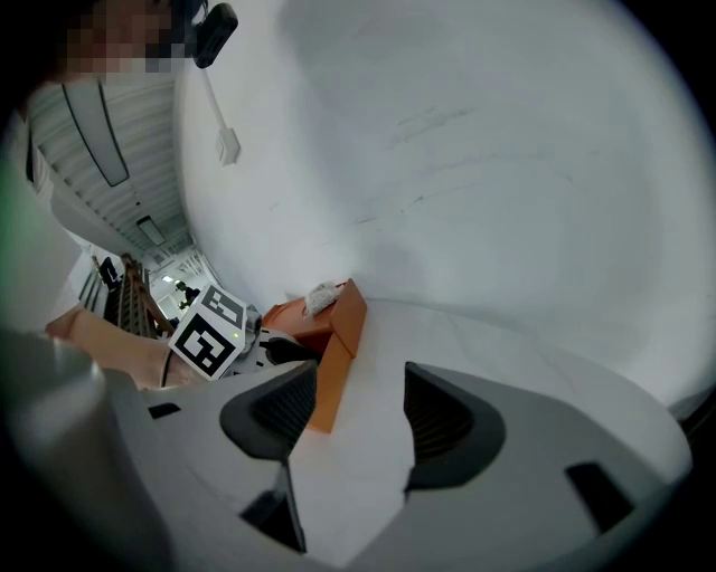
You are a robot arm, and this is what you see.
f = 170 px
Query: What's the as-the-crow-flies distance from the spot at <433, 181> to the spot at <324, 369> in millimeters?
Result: 280
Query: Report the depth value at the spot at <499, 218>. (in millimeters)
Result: 167
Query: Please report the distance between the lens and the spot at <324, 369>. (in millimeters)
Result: 199
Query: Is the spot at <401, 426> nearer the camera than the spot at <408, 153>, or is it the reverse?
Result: spot at <401, 426>
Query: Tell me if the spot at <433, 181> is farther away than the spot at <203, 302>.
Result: Yes
